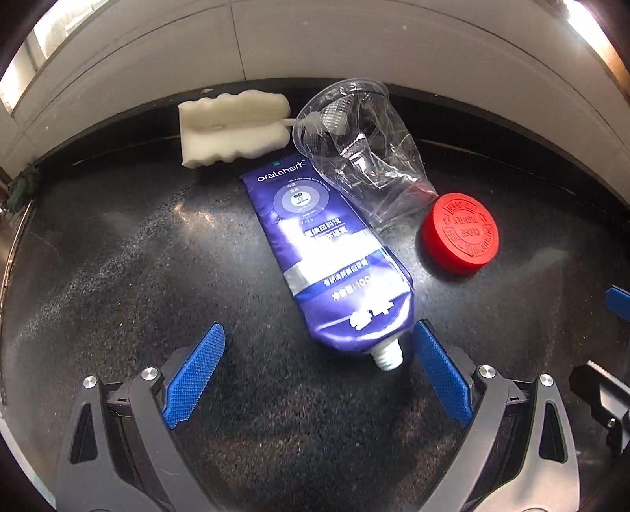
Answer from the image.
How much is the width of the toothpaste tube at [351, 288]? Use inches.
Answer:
About 1.9 inches across.
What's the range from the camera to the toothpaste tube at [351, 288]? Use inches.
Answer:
4.2 inches from the camera.
